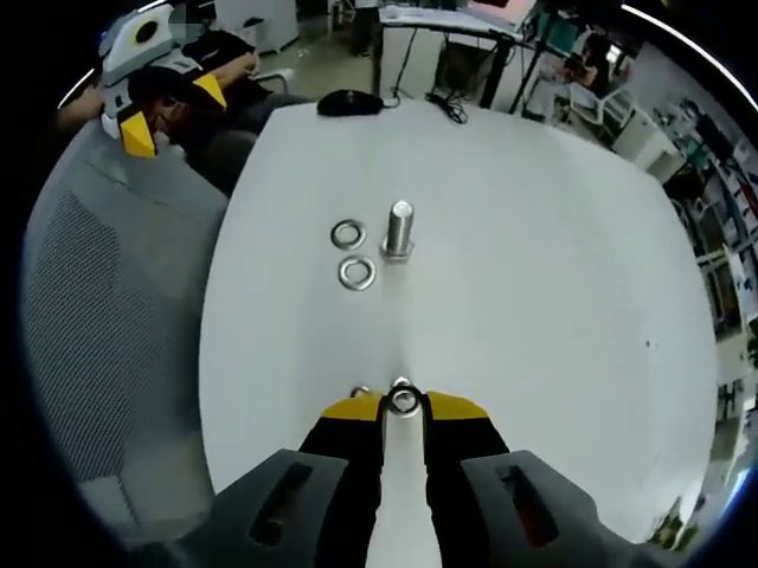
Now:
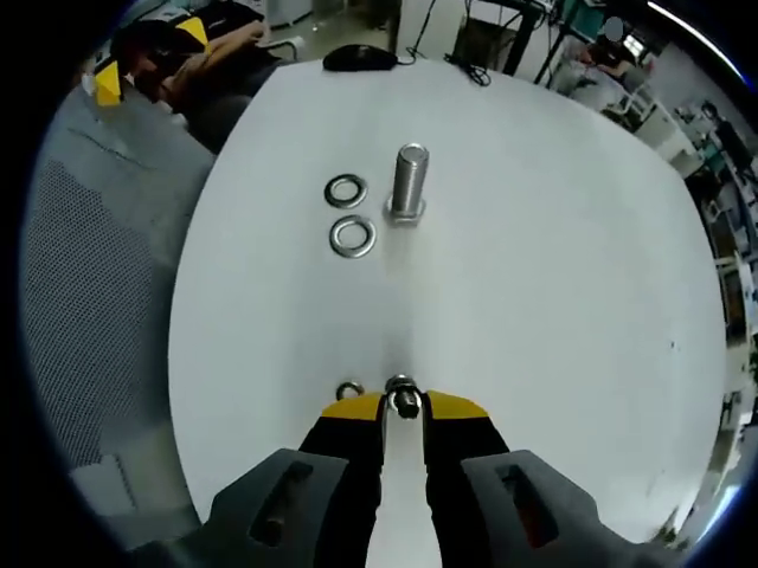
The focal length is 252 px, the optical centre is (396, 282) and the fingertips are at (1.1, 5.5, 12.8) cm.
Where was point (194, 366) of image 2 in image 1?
[224, 381]
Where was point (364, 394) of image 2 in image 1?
[369, 397]
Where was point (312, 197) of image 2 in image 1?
[319, 239]
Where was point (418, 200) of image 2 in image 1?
[407, 242]
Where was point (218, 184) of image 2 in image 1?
[235, 227]
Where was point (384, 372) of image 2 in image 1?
[387, 380]
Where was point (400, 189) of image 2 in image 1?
[393, 237]
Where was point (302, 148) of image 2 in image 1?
[306, 195]
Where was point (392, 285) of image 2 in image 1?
[391, 311]
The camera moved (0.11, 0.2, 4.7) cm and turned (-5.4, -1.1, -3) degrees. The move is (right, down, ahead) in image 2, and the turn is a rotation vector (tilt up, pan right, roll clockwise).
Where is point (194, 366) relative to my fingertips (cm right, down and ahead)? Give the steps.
Match in image 1: (224, 381)
Lens distortion: too large to triangulate
Estimated depth ≈ 14.8 cm
Right of the camera ≈ -16.6 cm
Down from the camera ≈ 6.9 cm
From the fingertips = (right, down, depth) − fingertips = (-16.6, 6.9, 14.8) − (1.1, 5.5, 12.8) = (-17.7, 1.4, 2.0) cm
Between the fingers? no
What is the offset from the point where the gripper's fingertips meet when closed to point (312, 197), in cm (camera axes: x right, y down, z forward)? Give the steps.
Match in image 1: (319, 239)
Lens distortion: too large to triangulate
Estimated depth ≈ 19.7 cm
Right of the camera ≈ -7.2 cm
Down from the camera ≈ -7.3 cm
From the fingertips = (right, down, depth) − fingertips = (-7.2, -7.3, 19.7) − (1.1, 5.5, 12.8) = (-8.3, -12.8, 6.9) cm
Between the fingers? no
